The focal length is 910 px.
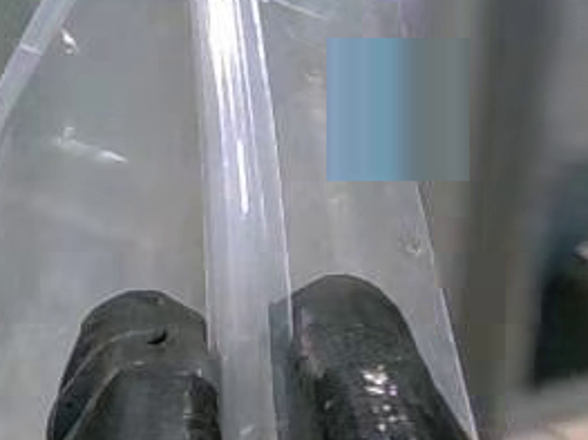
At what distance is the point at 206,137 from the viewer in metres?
0.098

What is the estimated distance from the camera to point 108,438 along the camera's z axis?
0.064 metres

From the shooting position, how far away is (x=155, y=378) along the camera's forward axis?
70 millimetres

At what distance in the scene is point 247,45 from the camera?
0.104 meters

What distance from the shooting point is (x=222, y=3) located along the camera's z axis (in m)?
0.108

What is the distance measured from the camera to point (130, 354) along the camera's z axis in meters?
0.075
